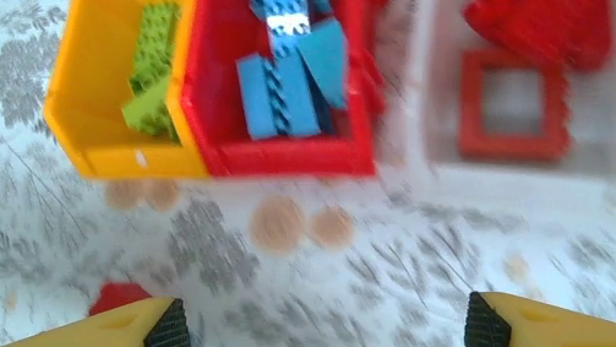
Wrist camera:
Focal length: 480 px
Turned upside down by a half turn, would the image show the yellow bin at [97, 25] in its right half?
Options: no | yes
yes
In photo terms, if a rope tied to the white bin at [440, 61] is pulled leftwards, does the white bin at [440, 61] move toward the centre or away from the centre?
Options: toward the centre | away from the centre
toward the centre
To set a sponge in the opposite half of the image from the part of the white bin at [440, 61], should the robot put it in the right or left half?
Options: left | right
left
